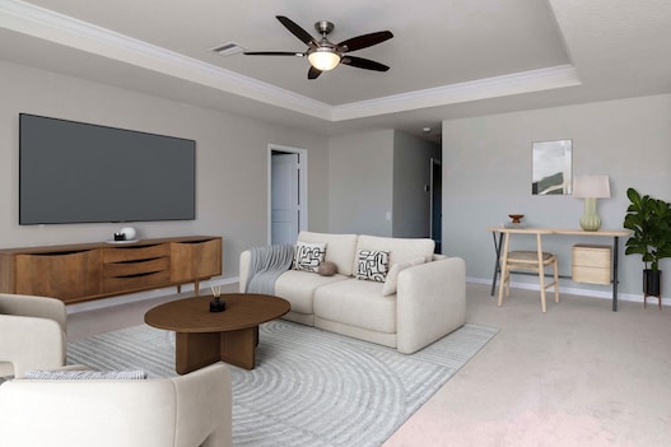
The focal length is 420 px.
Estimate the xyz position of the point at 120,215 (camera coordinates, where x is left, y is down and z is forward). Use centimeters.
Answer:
(241, -10, 488)

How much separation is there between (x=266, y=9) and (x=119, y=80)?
7.15ft

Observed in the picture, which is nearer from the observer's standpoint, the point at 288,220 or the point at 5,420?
the point at 5,420

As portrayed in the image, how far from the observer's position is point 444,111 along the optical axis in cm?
565

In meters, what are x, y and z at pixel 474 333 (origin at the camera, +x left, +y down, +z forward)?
(-1.22, 0.96, 3.63)

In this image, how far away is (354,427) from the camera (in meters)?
2.18

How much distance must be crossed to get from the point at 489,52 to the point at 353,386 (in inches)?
132

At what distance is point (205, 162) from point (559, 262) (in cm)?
493

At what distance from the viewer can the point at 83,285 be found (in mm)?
4157

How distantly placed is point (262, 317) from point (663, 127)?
496 centimetres

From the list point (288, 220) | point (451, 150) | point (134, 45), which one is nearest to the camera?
point (134, 45)

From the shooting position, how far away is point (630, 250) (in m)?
4.43

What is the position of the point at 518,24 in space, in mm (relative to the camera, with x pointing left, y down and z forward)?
(-1544, -1673, 3346)

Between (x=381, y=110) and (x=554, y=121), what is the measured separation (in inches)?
91.9

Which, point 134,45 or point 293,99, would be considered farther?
point 293,99

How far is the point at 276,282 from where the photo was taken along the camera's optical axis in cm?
406

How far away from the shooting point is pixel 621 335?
139 inches

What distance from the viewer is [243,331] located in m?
2.96

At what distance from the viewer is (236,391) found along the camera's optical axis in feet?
8.64

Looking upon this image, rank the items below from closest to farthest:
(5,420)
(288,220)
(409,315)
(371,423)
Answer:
(5,420)
(371,423)
(409,315)
(288,220)

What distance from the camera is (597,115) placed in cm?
497

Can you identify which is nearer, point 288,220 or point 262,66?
point 262,66

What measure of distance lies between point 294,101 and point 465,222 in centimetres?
303
